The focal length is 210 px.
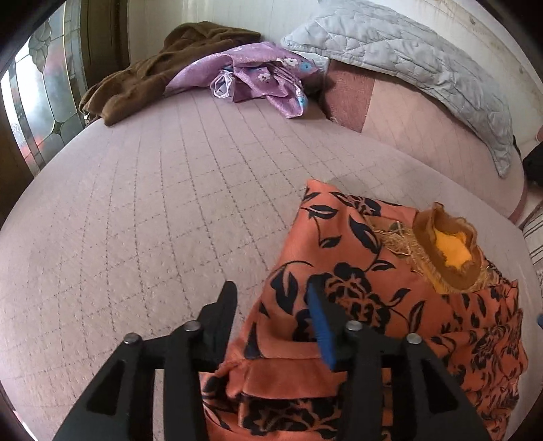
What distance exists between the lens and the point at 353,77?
1.047ft

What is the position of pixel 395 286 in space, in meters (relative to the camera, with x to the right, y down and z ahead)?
(0.106, 0.045, 0.149)

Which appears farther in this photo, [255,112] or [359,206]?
[255,112]

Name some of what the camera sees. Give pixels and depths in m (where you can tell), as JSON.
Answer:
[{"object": "quilted pink bed", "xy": [143, 210], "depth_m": 0.177}, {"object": "grey quilted pillow", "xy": [407, 54]}, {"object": "orange floral garment", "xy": [367, 271], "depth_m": 0.155}, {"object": "crumpled purple flowered garment", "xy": [251, 75], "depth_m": 0.285}]

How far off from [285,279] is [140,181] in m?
0.196

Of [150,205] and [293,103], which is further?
[293,103]

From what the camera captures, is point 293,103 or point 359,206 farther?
point 293,103

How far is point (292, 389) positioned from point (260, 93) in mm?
399

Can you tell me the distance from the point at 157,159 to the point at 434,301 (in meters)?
0.350

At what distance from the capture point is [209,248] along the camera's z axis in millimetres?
164

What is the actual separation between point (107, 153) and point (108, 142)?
0.050 metres

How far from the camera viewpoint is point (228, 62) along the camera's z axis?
0.279 m

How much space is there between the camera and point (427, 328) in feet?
0.417

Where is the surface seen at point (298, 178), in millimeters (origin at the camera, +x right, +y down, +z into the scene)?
(33, -62, 229)

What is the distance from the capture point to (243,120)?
30.5 cm

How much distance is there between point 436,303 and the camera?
0.140 meters

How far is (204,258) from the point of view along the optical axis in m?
0.157

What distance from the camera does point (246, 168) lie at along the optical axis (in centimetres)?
23.0
